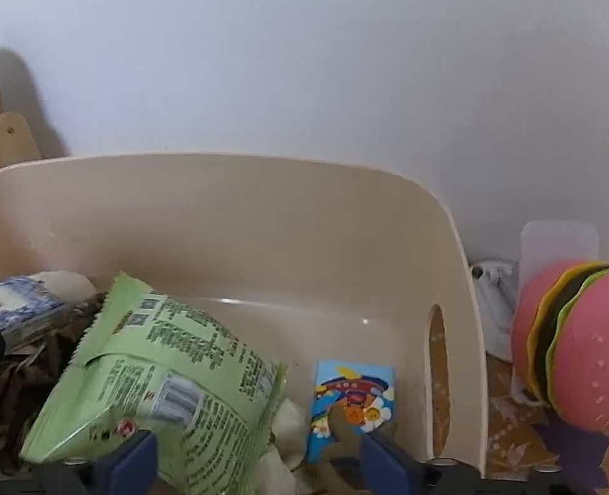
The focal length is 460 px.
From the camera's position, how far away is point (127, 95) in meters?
0.327

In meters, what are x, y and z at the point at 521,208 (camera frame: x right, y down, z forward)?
(0.157, -0.034, 0.319)

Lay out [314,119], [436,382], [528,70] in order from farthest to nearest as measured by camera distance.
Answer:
[314,119]
[528,70]
[436,382]

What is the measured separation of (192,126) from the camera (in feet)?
1.104

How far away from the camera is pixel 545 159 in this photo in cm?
28.9

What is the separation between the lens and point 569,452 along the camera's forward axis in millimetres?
246

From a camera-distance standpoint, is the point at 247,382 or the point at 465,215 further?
the point at 465,215

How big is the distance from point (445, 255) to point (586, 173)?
15.9cm

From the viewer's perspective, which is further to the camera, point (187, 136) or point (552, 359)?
point (187, 136)

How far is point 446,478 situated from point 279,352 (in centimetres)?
21.1

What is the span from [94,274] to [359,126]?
0.687ft

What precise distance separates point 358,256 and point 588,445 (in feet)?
0.648

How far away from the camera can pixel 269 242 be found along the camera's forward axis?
285 mm

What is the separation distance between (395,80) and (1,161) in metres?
0.291

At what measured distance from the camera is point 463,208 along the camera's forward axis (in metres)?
0.334

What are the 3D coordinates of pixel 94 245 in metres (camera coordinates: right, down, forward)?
(-0.139, -0.005, 0.295)

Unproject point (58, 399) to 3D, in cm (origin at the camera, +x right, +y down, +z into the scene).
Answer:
(-10.1, 6.0, 16.9)

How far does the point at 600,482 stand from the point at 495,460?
0.263ft

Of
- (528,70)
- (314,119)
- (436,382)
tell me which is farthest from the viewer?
(314,119)

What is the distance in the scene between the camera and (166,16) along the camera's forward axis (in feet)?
0.915

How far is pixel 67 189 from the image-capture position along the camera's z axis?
267 millimetres

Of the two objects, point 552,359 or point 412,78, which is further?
point 412,78

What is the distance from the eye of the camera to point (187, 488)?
0.169m
